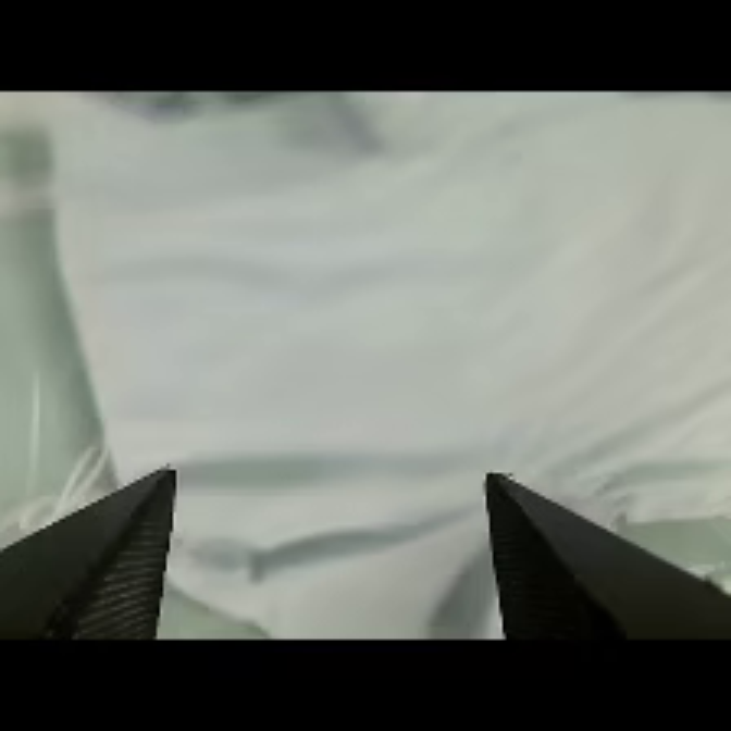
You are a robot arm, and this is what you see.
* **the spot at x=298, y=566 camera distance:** 13.1 in
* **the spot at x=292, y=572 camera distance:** 13.2 in
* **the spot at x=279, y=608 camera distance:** 13.8 in
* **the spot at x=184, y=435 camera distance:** 10.3 in
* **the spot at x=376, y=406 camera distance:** 11.2 in
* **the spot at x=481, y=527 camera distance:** 14.3 in
